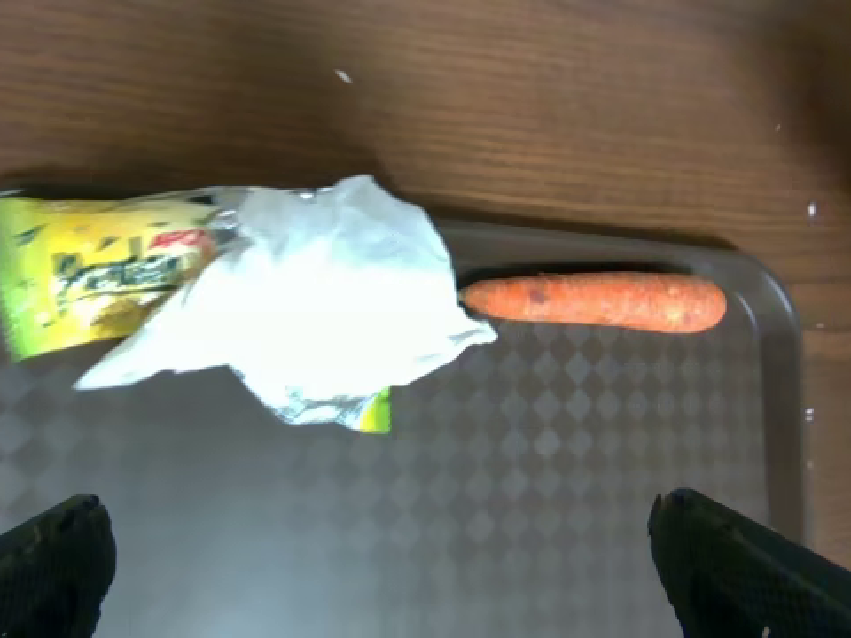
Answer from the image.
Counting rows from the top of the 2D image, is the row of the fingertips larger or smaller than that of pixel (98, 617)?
Smaller.

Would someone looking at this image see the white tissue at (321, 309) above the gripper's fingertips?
Yes.

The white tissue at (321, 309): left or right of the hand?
Left.

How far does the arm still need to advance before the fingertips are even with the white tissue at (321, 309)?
11.4 cm.

